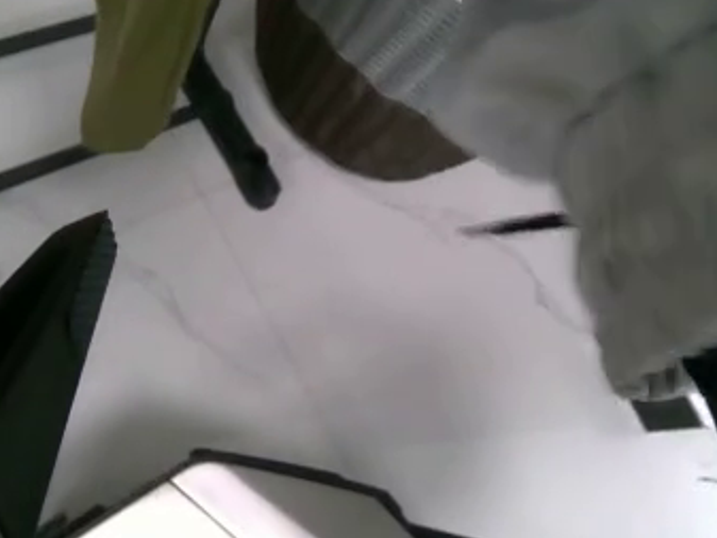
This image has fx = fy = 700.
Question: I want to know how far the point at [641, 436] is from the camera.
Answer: 98.2 cm

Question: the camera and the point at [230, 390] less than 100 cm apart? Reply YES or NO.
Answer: YES

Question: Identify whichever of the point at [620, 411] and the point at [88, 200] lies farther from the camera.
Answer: The point at [620, 411]

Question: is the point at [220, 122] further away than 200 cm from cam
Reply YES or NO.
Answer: NO

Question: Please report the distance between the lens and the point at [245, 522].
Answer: 46.5 cm

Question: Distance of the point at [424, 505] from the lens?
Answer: 81.6 cm

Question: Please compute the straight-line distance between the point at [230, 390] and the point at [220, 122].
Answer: 30.5 cm

